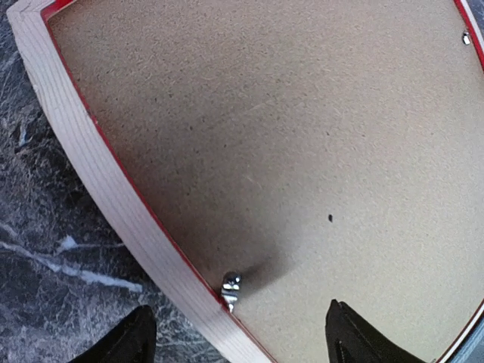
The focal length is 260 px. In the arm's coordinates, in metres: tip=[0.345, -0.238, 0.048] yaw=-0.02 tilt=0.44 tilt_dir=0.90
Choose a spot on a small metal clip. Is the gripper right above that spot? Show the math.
Small metal clip: pixel (231, 283)
Spot straight below the gripper: (229, 297)
Offset right in the picture: about 0.002 m
Offset up in the picture: about 0.007 m
Picture right, in the arm's axes = (cos(yaw), sin(yaw)) = (cos(-0.02), sin(-0.02)) = (1.000, -0.020)
Picture up, in the arm's axes = (-sin(yaw), cos(yaw)) = (0.020, 1.000)
Move = offset right * picture right + offset up * picture up = 0.002 * (1.000, -0.020) + 0.007 * (0.020, 1.000) = (0.002, 0.007) m
Target = tip + move = (0.345, -0.238) + (0.002, 0.007) = (0.347, -0.231) m
Length of the move = sqrt(0.002^2 + 0.007^2) = 0.007 m
Lined up (within 0.02 m)? 0.007 < 0.02, so yes
